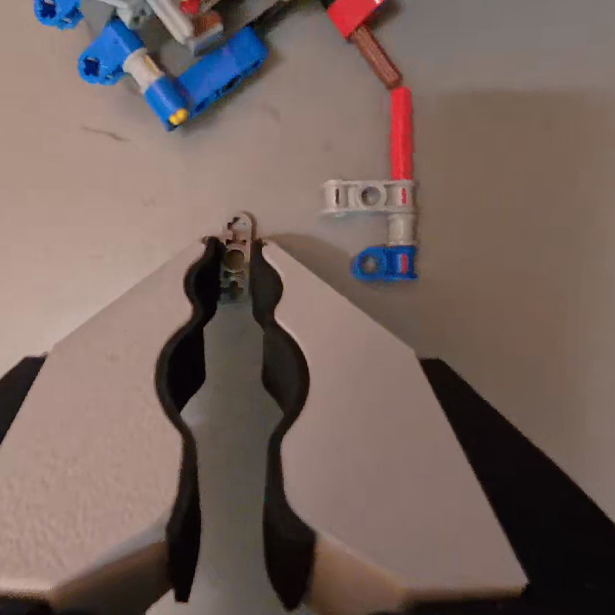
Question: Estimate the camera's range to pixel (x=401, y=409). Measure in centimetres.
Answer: 8.9

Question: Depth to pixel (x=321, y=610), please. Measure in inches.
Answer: 3.0

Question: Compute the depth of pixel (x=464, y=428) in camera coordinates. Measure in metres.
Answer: 0.087

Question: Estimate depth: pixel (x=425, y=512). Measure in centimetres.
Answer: 7.5

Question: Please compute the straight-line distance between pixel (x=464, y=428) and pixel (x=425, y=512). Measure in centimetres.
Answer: 1.7

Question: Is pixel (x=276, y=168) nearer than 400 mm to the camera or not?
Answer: Yes.

